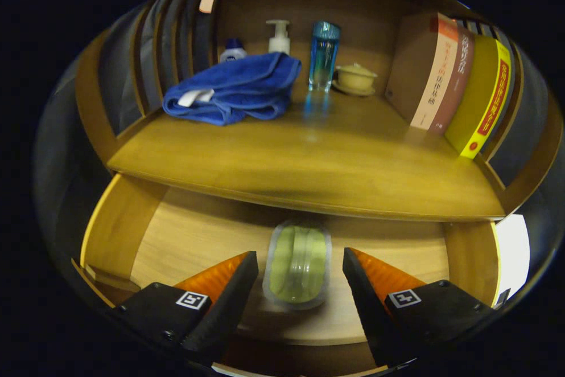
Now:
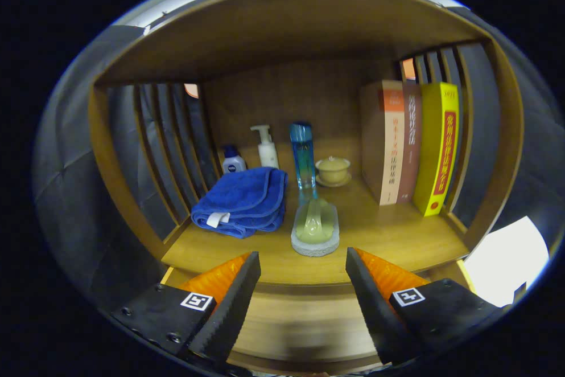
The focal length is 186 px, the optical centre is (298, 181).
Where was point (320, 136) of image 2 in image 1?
[346, 44]
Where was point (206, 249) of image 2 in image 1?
[168, 140]
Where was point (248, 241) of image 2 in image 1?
[231, 129]
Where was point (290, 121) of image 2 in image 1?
[316, 21]
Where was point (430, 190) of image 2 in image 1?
[474, 127]
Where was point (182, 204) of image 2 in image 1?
[157, 91]
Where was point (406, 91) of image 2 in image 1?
[460, 30]
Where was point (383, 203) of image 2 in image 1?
[414, 124]
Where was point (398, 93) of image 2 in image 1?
[452, 26]
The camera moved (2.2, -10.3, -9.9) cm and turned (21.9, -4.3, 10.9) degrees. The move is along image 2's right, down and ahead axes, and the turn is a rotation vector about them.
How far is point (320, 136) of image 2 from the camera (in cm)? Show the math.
Match in image 1: (346, 44)
Lens distortion: too large to triangulate
Depth ≈ 52.3 cm
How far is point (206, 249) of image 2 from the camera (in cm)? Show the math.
Match in image 1: (168, 140)
Lens distortion: too large to triangulate
Depth ≈ 31.3 cm
